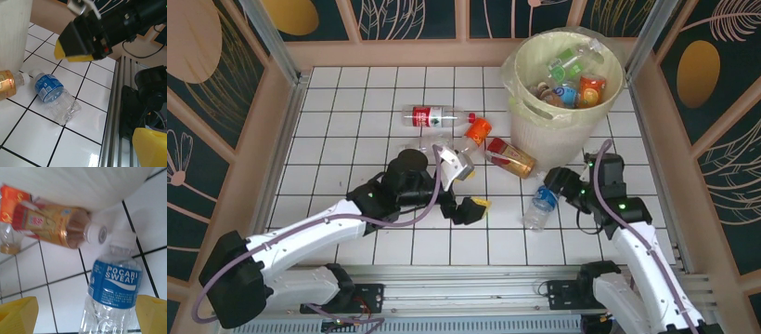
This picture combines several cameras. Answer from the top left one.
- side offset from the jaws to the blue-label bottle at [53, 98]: 1.1 in left
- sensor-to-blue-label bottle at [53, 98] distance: 13.3 in
